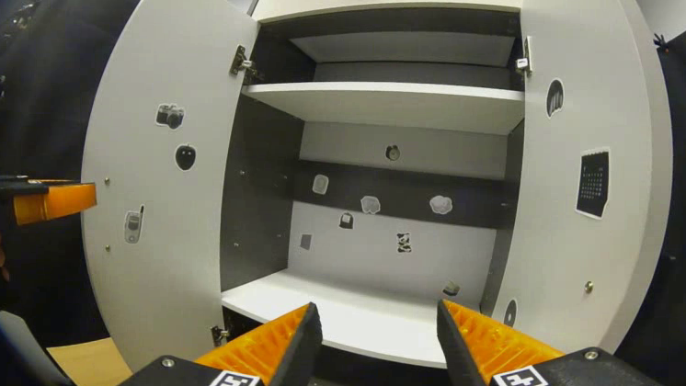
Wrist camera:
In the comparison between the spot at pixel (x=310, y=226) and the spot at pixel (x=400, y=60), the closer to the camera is the spot at pixel (x=400, y=60).
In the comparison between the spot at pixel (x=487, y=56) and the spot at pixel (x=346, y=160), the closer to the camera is the spot at pixel (x=487, y=56).
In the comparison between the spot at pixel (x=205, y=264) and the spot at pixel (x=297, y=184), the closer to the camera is the spot at pixel (x=205, y=264).
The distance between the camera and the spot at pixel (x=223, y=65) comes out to 22cm.
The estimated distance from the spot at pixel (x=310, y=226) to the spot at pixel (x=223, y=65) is 22cm.
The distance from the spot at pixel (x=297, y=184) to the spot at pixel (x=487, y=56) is 27cm.
